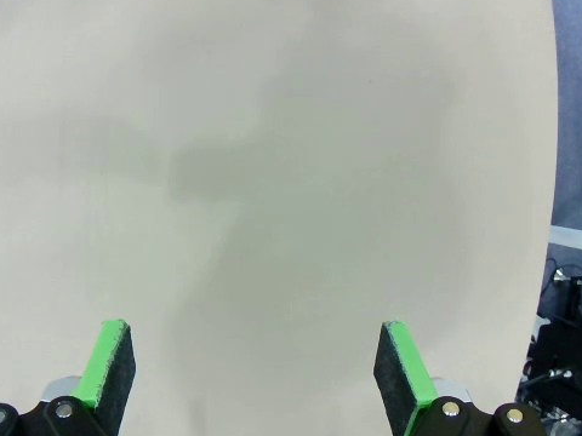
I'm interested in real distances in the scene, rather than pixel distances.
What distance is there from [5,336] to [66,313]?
0.051 meters

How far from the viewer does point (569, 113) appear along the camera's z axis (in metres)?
1.374

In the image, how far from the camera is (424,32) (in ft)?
0.957

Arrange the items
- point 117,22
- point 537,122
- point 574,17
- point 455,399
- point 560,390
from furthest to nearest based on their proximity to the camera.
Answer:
point 574,17 > point 560,390 > point 537,122 > point 117,22 > point 455,399

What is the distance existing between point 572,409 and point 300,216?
1341mm

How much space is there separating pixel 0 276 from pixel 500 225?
36.3 centimetres

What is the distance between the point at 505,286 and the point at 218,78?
0.270 meters

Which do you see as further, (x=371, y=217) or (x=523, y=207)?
(x=523, y=207)

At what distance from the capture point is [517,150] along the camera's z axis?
31.9 centimetres

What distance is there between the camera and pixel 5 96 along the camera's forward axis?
0.763 ft

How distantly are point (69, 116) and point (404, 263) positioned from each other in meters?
0.243

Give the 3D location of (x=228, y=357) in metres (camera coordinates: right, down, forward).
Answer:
(-0.041, 0.093, 0.279)

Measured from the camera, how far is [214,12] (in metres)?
0.258

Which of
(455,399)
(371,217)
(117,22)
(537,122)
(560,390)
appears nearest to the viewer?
(455,399)

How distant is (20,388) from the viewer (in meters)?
0.248

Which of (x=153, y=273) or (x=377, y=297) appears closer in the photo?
(x=153, y=273)

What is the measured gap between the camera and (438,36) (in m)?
0.295

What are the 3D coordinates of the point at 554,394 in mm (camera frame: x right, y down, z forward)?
(867, 573, 1177)

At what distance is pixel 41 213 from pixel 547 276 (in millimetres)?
1590

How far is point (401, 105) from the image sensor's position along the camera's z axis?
291 millimetres

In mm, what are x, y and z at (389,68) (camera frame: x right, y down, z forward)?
(69, -103, 287)

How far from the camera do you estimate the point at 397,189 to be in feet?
0.969

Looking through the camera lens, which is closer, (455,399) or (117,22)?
(455,399)
